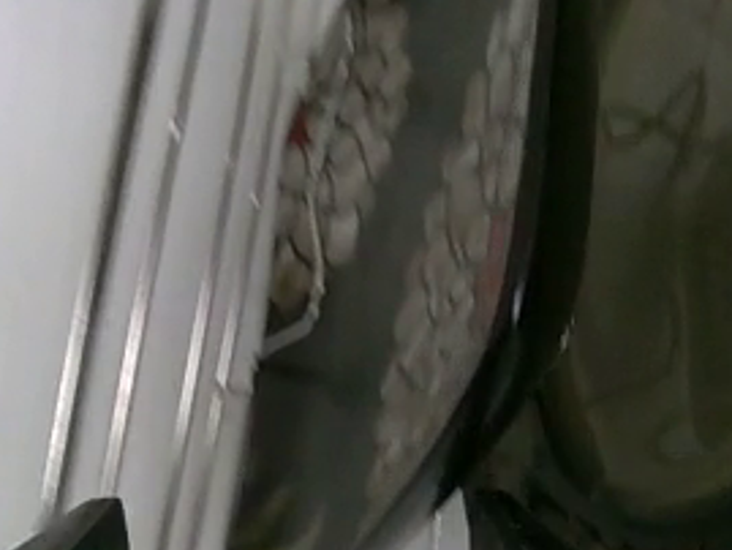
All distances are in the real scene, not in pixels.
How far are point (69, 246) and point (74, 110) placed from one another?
4.6 centimetres

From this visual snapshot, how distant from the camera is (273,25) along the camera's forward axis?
1.195ft

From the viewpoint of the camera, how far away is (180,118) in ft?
1.169

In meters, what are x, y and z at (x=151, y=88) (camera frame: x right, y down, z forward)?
(-0.071, -0.061, 0.359)

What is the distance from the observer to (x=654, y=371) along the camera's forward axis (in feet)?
0.697

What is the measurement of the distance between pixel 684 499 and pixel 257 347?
6.65 inches

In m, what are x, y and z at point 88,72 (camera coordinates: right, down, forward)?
(-0.092, -0.067, 0.362)

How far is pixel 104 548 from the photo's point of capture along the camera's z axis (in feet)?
0.415

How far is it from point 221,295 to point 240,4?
10.0cm

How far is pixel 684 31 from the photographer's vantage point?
229mm

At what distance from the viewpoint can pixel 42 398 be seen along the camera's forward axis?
0.334 m

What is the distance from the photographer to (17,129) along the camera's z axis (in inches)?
14.07

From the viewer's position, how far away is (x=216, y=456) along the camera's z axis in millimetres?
328

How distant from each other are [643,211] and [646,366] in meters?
0.037

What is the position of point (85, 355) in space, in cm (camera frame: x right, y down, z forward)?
(-8.9, 2.6, 33.7)

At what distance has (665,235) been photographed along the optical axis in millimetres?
223

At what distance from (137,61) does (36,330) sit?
0.313 feet
